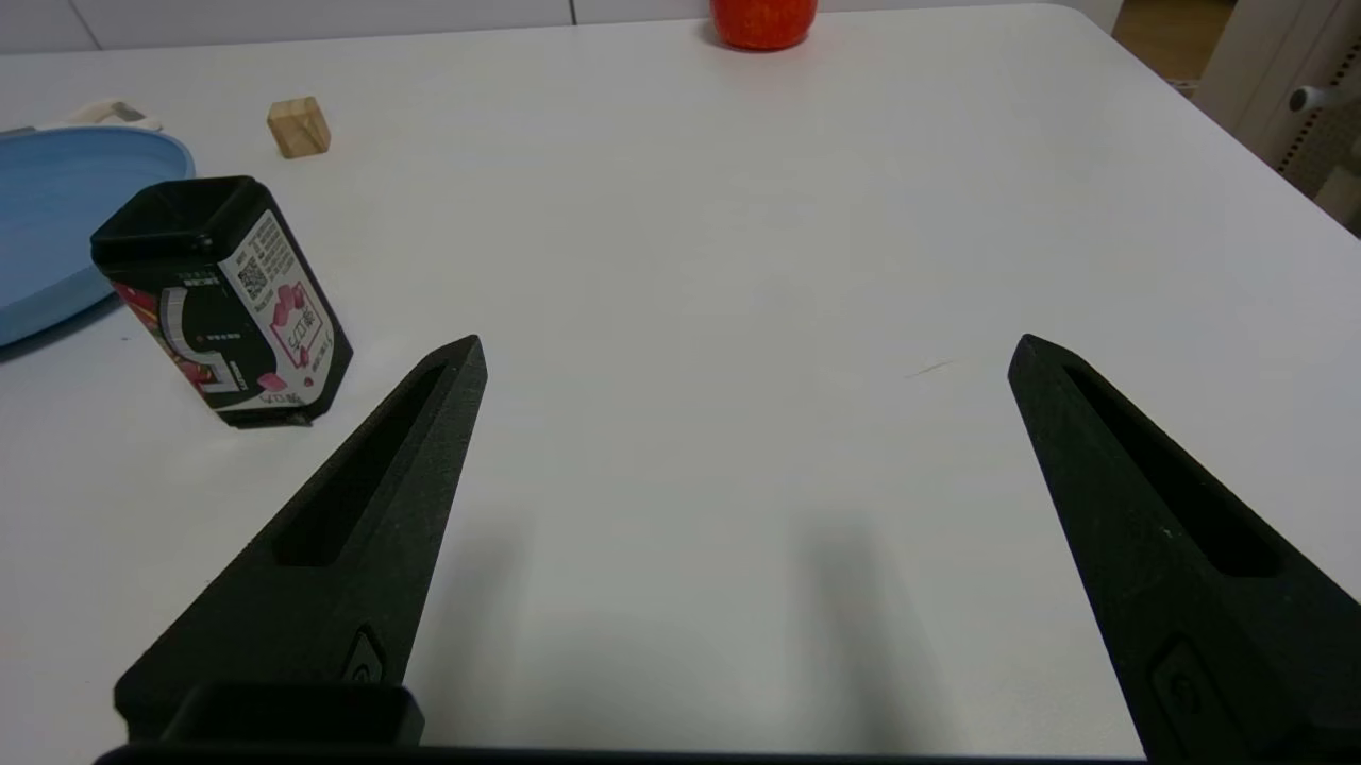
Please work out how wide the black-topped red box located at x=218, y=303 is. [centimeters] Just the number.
5.5
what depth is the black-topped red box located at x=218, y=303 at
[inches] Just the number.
8.5
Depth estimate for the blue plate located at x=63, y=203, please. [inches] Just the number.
15.1
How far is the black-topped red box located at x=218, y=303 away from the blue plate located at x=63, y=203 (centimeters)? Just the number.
27.1
